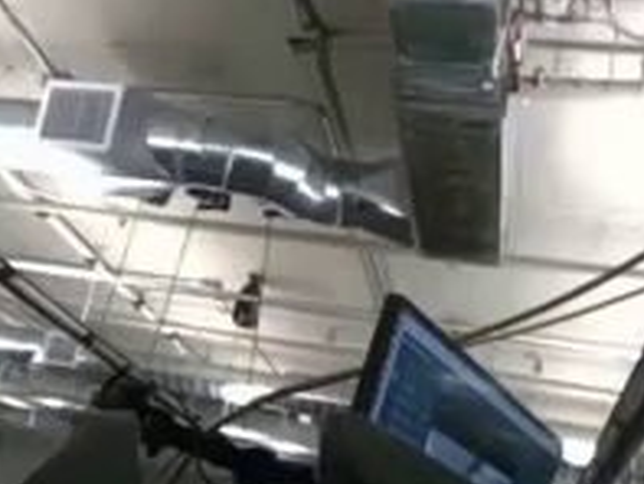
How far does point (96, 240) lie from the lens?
5.331 metres

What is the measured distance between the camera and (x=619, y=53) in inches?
127.10

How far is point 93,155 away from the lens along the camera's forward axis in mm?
3639

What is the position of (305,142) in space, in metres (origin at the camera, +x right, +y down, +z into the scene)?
(-0.075, -0.361, 3.912)

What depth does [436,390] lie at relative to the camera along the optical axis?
1.245m

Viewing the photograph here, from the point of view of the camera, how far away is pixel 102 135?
3590 millimetres

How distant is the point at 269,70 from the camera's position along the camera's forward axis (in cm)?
374.0

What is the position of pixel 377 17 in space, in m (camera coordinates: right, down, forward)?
(0.156, -0.696, 3.402)

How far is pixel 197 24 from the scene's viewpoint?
139.38 inches

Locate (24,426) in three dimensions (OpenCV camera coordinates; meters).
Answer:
(-1.467, 0.911, 5.044)

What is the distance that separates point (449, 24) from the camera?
8.935 ft

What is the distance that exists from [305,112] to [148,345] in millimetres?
2045

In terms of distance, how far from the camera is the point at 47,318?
16.994 ft

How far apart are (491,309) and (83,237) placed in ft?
6.636
